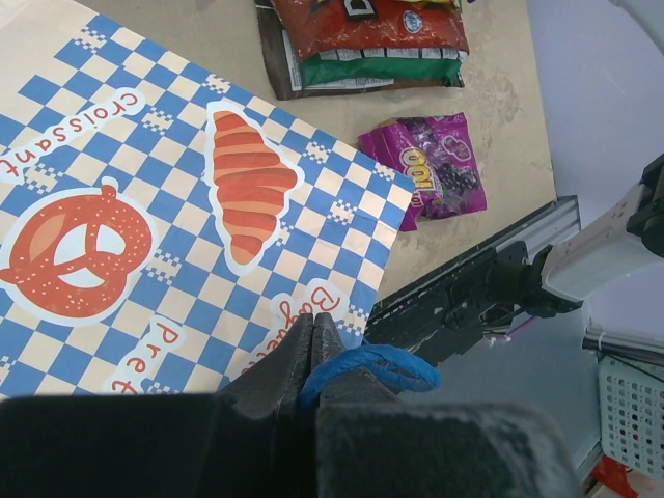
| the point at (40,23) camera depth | 17 cm. |
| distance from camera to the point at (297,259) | 18 cm. |
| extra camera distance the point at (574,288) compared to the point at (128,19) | 13 cm. |
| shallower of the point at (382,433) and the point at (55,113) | The point at (382,433). |
